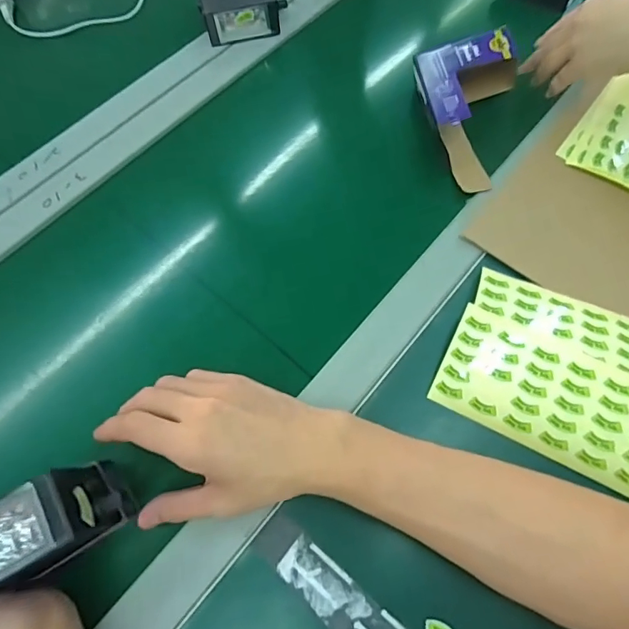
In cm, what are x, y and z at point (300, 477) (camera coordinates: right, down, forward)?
(-0.9, 10.5, 30.5)

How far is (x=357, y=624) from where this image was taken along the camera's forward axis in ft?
1.012

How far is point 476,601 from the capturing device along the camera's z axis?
307 millimetres

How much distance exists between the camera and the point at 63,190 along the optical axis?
18.23 inches

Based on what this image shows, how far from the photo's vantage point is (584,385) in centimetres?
34.0

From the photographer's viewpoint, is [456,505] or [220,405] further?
[220,405]

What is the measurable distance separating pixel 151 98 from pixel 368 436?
447 millimetres

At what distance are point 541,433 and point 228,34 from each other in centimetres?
53.6

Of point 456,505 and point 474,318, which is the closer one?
point 456,505

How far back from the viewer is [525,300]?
1.222 ft

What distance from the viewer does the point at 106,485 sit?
306 mm

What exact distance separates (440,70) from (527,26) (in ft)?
0.798

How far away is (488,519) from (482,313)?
15.5 cm

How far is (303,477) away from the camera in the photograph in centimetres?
30.4

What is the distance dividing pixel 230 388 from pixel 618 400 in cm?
27.8

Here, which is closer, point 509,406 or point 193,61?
point 509,406

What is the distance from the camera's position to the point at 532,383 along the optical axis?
13.63 inches

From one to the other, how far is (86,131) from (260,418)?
15.41 inches

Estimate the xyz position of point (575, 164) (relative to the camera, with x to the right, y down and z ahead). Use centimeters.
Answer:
(25.1, -14.4, 43.6)

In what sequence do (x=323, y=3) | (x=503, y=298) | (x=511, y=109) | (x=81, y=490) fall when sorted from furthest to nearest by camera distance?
1. (x=323, y=3)
2. (x=511, y=109)
3. (x=503, y=298)
4. (x=81, y=490)

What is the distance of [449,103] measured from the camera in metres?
0.433

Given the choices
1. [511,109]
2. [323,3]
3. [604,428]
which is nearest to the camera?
[604,428]

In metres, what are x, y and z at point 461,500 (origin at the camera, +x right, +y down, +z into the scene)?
(0.088, 0.111, 0.282)
